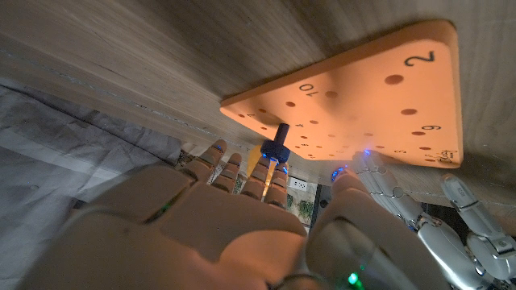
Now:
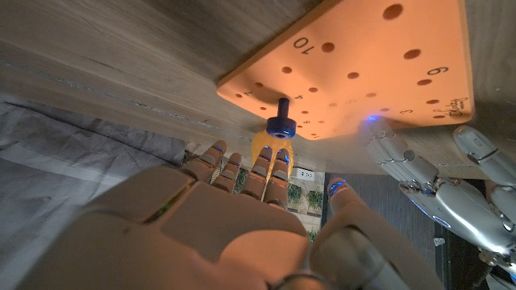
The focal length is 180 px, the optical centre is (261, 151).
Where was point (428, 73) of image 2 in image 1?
[422, 128]
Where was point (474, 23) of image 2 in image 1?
[468, 94]
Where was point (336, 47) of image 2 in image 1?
[339, 96]
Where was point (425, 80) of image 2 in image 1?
[419, 132]
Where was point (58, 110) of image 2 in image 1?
[55, 98]
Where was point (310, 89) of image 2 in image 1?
[310, 121]
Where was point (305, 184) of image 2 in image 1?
[297, 193]
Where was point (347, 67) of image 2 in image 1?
[348, 111]
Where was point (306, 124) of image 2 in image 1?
[304, 146]
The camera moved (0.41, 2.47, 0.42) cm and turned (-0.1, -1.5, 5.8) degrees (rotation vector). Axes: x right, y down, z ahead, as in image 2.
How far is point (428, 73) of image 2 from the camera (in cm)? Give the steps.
Same point in image 1: (422, 128)
Lens distortion: small, but non-square pixels can throw off triangulation
Depth by eye ≈ 14.5 cm
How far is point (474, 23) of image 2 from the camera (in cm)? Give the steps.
Same point in image 1: (468, 94)
Lens distortion: small, but non-square pixels can throw off triangulation
Depth by eye ≈ 11.5 cm
